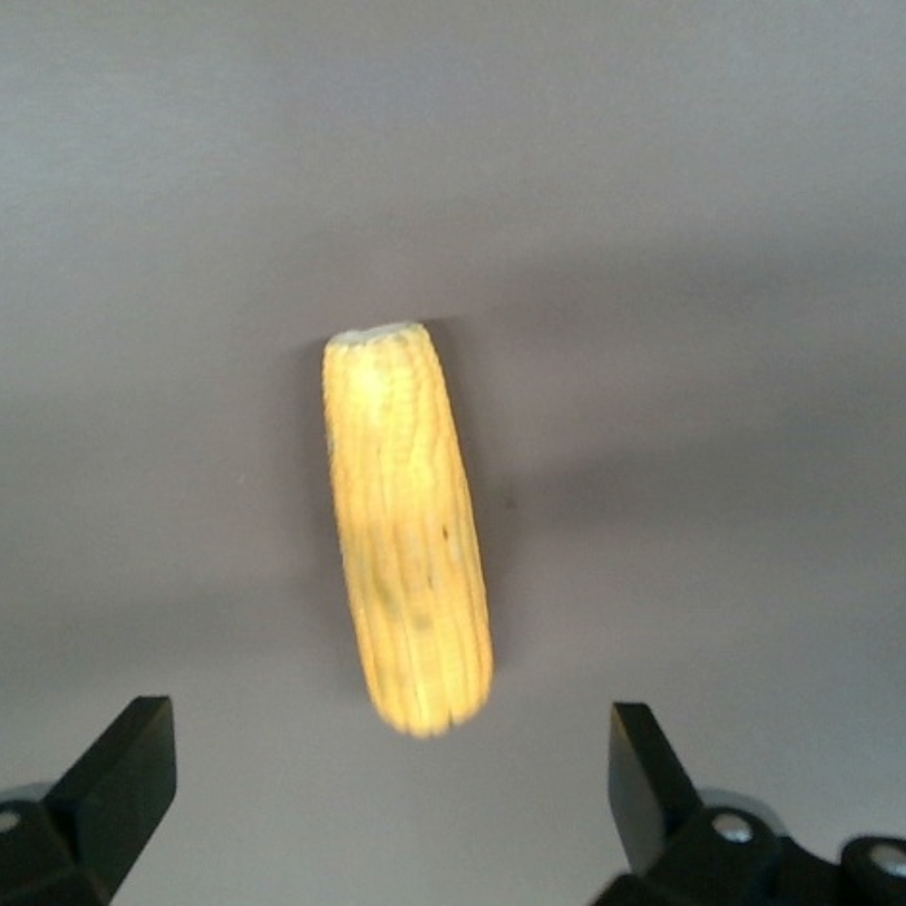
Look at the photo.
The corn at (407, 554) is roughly 1.9 inches across.
